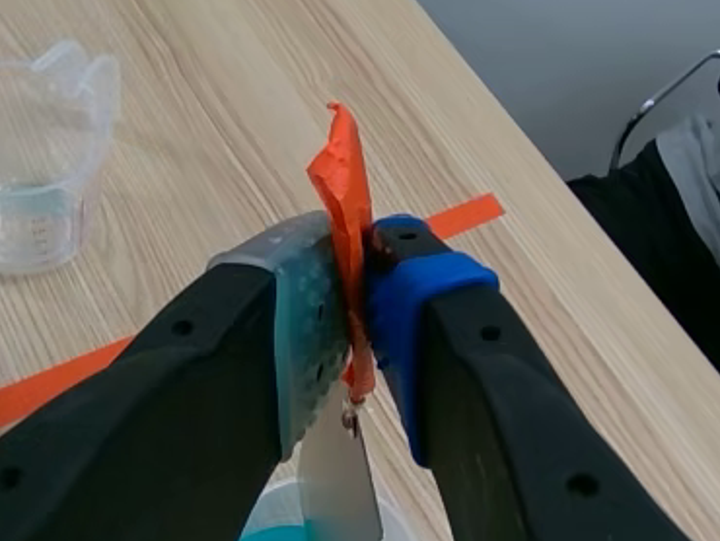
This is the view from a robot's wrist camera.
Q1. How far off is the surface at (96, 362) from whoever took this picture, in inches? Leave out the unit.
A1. 16.8

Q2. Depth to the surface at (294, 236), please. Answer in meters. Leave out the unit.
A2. 0.118

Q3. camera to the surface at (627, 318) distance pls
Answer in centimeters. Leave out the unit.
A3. 51.5

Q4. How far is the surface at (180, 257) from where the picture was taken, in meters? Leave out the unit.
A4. 0.469

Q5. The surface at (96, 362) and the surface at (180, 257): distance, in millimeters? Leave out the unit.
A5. 79

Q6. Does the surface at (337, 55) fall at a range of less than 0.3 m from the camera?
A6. No

